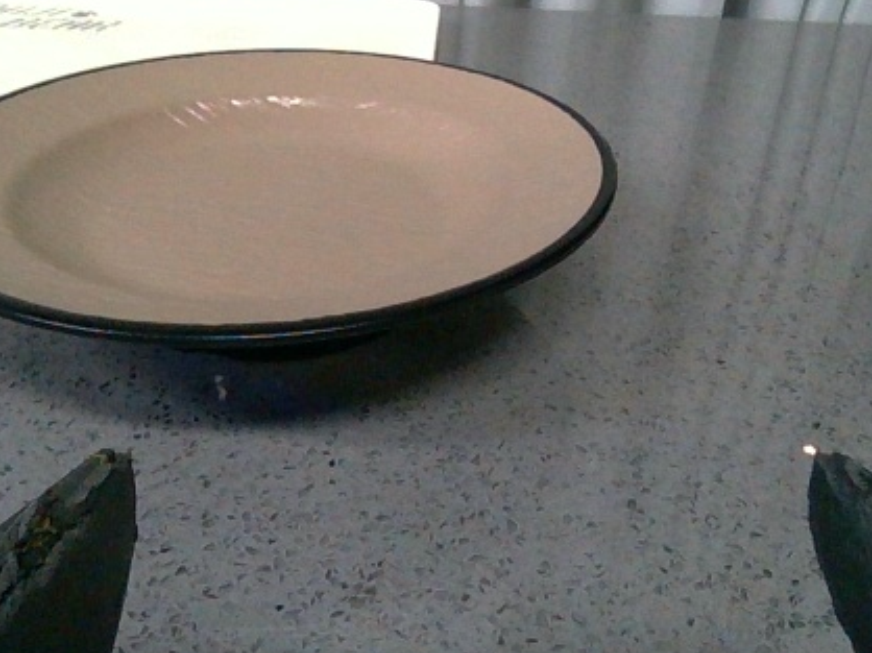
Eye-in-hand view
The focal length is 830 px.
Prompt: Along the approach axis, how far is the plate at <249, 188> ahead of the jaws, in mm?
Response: 218 millimetres ahead.

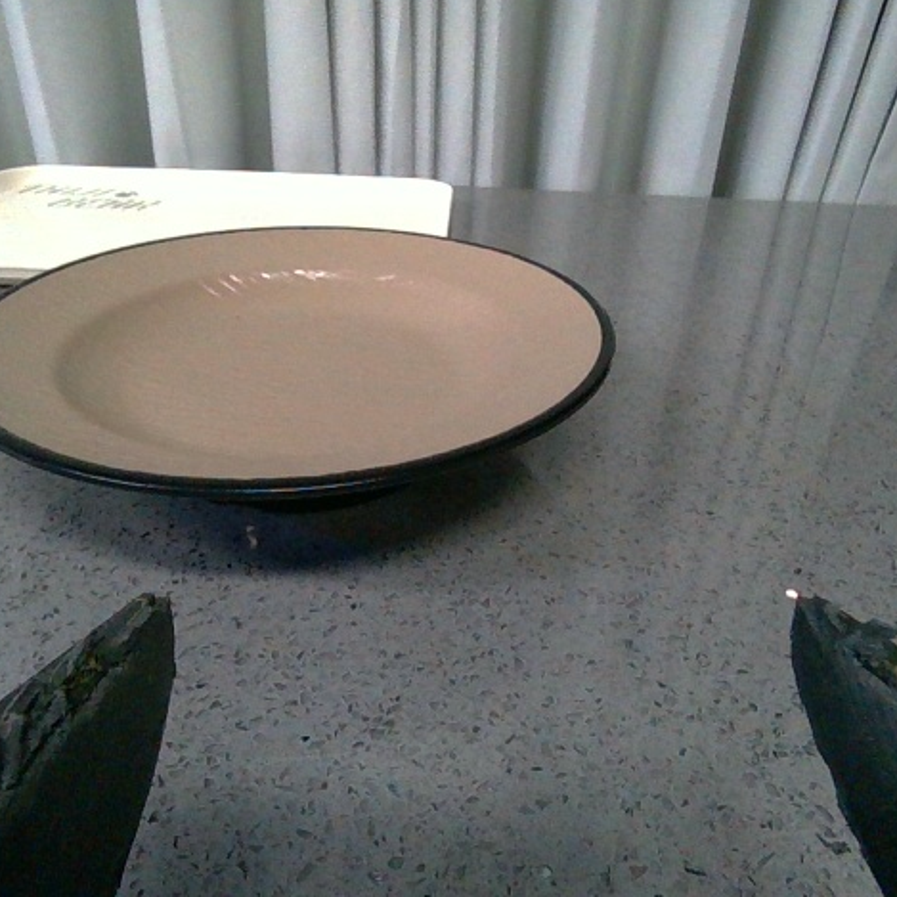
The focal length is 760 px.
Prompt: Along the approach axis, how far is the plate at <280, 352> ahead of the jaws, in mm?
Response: 219 millimetres ahead.

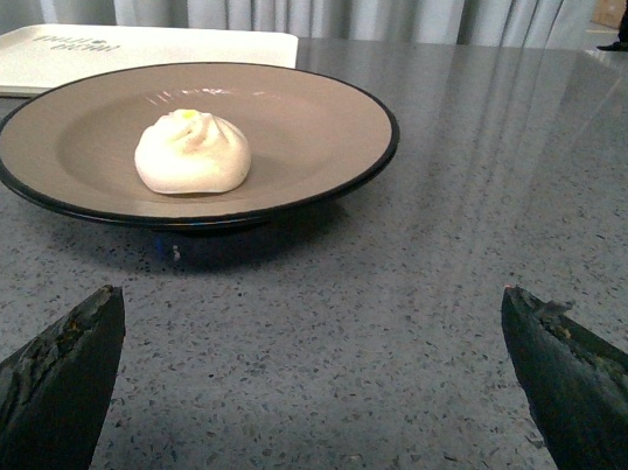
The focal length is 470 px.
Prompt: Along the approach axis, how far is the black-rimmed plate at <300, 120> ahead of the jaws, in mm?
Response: 223 millimetres ahead.

